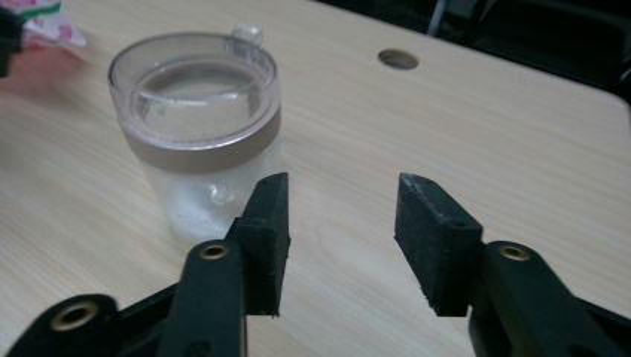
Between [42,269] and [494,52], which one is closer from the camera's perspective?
[42,269]

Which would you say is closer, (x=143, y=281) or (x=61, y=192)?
(x=143, y=281)

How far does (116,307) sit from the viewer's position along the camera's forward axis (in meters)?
0.060

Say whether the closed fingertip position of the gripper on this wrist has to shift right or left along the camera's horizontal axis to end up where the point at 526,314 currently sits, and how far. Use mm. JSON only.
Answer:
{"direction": "right", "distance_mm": 25}

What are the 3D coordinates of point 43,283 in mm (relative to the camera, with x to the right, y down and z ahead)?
(-158, 61, 187)

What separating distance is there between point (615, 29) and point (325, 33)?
109.2cm

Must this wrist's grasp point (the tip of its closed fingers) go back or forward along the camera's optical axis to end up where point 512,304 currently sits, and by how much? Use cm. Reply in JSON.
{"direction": "back", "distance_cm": 5.7}

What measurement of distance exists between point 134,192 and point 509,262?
24.1cm

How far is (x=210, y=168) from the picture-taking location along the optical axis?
15.7 cm

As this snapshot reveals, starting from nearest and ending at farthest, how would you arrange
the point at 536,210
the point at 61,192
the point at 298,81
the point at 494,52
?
the point at 61,192 → the point at 536,210 → the point at 298,81 → the point at 494,52

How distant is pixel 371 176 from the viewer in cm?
26.1

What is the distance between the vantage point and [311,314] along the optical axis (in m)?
0.187

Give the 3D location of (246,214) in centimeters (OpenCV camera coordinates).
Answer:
(-1.6, 0.9, 7.6)

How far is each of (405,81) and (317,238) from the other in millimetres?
228

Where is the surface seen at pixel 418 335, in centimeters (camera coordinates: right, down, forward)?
(5.9, 9.0, 18.4)

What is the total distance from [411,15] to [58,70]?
2004mm

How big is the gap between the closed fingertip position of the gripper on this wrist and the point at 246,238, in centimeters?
4.8

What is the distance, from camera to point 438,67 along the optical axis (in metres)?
0.385

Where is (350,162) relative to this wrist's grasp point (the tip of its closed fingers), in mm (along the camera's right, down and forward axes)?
(21, -19, 157)

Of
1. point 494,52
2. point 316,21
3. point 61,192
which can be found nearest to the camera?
point 61,192

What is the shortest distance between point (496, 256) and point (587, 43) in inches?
46.44

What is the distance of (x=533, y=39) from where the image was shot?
0.906 metres

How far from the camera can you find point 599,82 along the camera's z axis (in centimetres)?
85.8

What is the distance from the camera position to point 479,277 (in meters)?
0.072

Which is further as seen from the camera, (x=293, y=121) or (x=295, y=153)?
(x=293, y=121)

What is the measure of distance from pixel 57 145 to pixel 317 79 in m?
0.243

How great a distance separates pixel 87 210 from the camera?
22.2 cm
